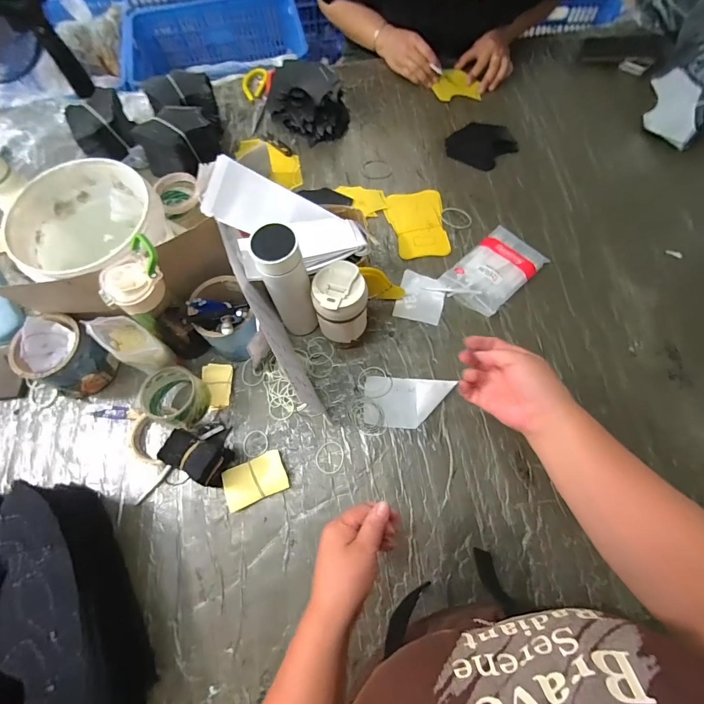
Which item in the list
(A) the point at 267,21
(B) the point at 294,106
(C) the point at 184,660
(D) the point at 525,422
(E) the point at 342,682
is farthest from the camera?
(A) the point at 267,21

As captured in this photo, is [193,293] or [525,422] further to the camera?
[193,293]

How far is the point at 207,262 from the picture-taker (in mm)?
579

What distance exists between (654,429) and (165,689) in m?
0.786

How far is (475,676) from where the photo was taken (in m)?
0.243

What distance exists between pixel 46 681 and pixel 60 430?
14.18 inches

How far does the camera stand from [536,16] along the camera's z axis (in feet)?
2.780

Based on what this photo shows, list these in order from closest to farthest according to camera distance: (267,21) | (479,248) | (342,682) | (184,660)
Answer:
(342,682) < (184,660) < (479,248) < (267,21)

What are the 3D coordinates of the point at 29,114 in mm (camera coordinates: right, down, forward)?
(-660, -487, 763)

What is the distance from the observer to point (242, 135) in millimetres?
839

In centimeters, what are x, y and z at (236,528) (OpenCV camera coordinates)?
(-17.2, 26.4, 55.6)

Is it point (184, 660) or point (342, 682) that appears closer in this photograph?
point (342, 682)

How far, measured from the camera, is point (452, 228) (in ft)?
2.418

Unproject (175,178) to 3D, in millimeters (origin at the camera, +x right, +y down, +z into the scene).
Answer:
(-333, -328, 704)

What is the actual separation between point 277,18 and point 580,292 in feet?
4.986

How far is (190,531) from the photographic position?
1.835 feet

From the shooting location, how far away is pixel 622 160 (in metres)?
0.751

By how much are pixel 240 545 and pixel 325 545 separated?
241 millimetres

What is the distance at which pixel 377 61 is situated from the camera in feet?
2.933

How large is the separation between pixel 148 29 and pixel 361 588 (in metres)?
1.768

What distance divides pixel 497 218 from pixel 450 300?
0.215m

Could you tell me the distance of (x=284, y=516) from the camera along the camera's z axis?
1.845ft
